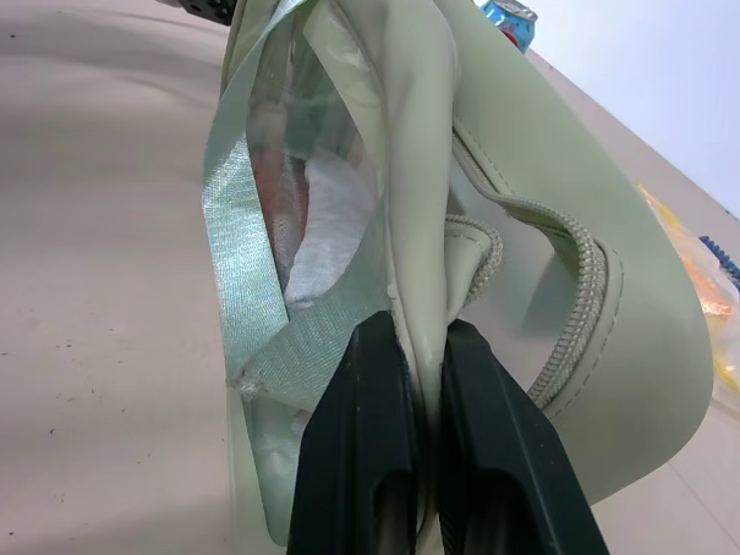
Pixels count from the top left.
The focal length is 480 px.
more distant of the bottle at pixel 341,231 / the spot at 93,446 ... not in the image
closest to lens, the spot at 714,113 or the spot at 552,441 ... spot at 552,441
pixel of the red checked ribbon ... not in frame
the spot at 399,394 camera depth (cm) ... 6.5
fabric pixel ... 420,331
